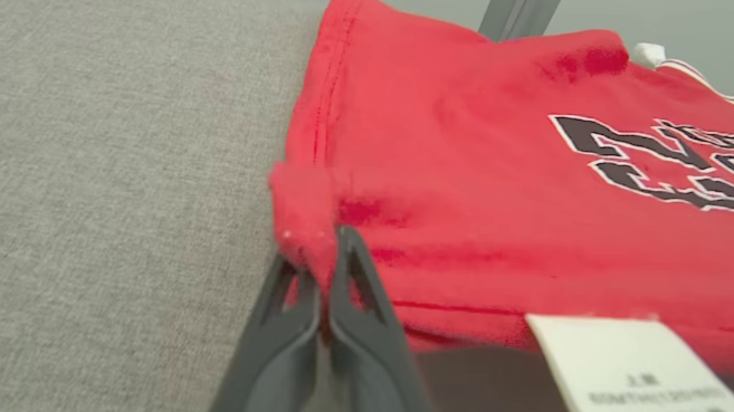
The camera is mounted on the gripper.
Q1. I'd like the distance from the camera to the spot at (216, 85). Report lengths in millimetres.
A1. 259

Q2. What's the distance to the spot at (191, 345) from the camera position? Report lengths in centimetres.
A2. 16.1

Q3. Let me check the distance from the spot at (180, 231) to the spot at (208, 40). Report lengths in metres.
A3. 0.145

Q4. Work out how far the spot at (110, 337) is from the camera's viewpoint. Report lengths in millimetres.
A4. 156

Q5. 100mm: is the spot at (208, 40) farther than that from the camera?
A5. Yes

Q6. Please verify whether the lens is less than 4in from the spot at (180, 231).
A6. No

